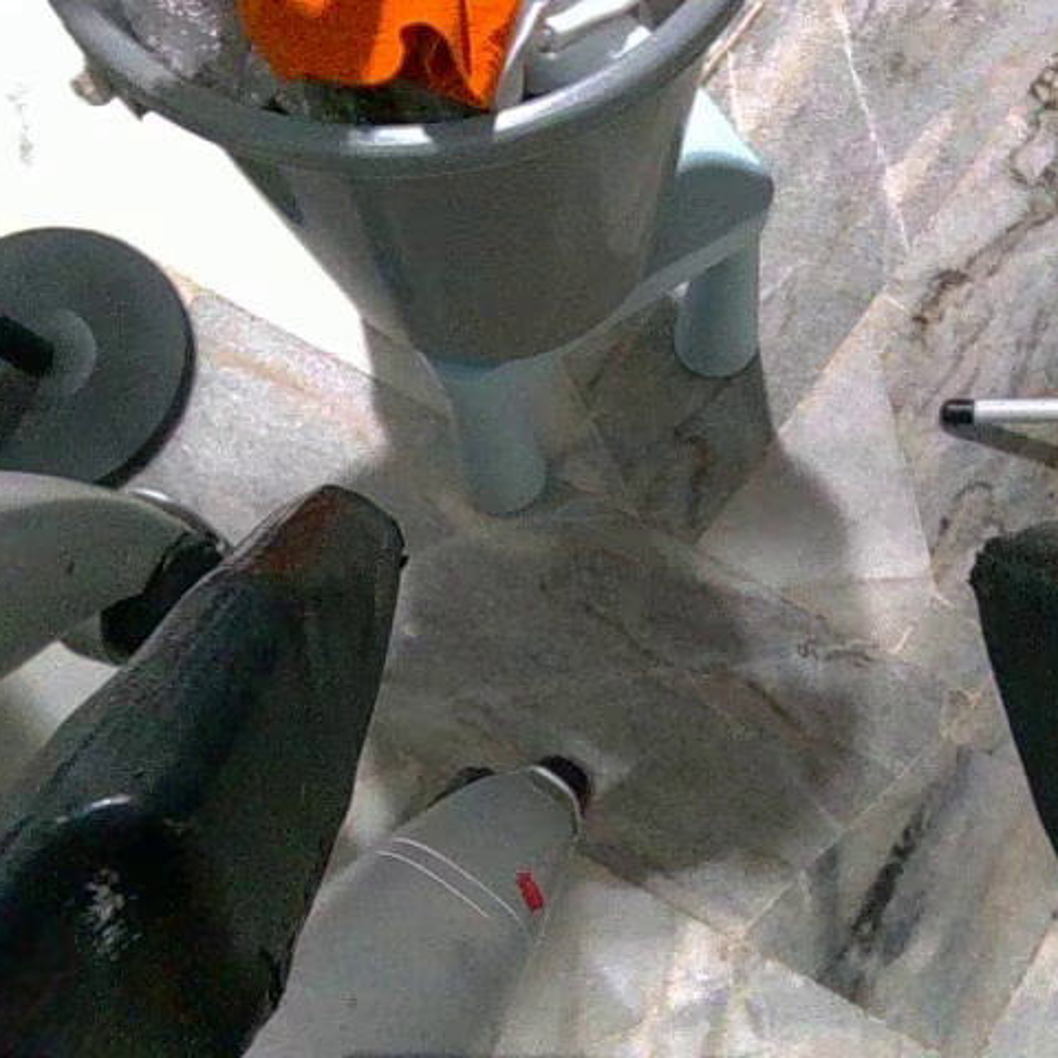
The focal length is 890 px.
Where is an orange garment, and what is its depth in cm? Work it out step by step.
Position in the image: (448, 45)
Endpoints: (263, 54), (505, 54)
Apparent span = 505 − 263 = 242 px
True span ≈ 9.5 cm
Distance from the camera = focal length × true span / apparent span = 890 × 9.5 / 242 = 34.9 cm
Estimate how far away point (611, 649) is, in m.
0.85
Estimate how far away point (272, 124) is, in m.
0.34
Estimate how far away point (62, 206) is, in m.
0.90
